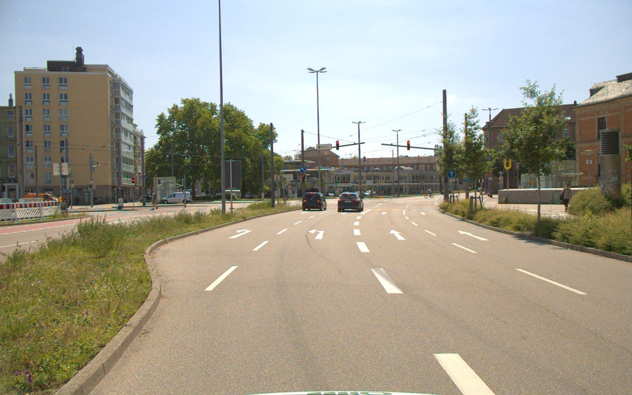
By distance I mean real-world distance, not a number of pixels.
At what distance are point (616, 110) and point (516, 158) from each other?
162 ft

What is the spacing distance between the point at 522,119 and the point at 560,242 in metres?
5.42

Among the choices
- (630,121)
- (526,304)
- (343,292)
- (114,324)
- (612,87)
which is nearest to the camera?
(114,324)

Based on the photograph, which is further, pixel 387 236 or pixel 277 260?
pixel 387 236

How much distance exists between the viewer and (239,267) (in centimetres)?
1116

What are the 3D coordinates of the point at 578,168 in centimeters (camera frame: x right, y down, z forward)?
(3227, -314, 6663)

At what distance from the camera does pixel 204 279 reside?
31.6 ft

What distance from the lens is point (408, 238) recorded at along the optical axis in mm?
18497

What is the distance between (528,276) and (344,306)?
4.59 m

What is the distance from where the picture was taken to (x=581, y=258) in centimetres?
1305

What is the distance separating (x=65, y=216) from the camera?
3414 centimetres

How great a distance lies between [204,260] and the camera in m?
12.4

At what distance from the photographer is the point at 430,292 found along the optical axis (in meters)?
8.40

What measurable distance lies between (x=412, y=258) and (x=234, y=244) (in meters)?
5.98

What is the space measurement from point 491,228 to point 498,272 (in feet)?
44.8

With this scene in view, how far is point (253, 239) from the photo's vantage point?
1837 centimetres

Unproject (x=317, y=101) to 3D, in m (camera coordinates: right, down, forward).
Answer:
(-0.40, -9.83, 59.17)

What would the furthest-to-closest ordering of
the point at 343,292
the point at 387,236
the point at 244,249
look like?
the point at 387,236
the point at 244,249
the point at 343,292

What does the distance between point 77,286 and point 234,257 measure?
4.81 metres

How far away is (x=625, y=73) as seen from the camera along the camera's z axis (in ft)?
209

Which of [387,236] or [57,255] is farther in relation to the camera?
[387,236]

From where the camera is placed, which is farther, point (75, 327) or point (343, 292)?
point (343, 292)

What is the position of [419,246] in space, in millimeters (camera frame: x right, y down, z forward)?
(2981, 1501, 16126)
